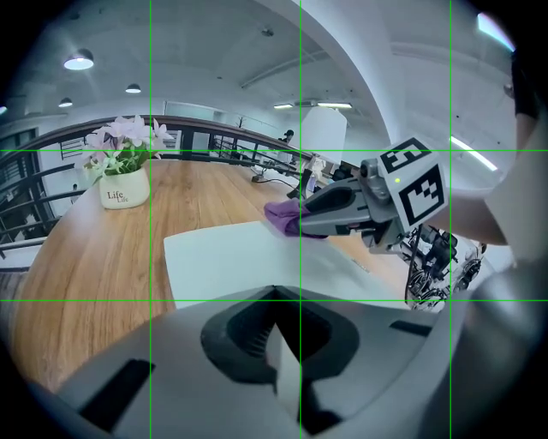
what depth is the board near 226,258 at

13.4 centimeters

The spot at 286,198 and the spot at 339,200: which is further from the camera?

the spot at 286,198

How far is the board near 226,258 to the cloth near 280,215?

10.1 centimeters

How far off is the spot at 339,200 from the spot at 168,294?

27.9 centimeters

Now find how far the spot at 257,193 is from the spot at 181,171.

34.0 centimeters

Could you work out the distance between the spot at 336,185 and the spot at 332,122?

34.5 centimeters

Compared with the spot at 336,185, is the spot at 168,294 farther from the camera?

no

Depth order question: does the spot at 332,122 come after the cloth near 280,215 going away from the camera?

yes

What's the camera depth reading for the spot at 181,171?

46.0 centimeters

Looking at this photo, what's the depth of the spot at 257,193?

48.5 centimeters

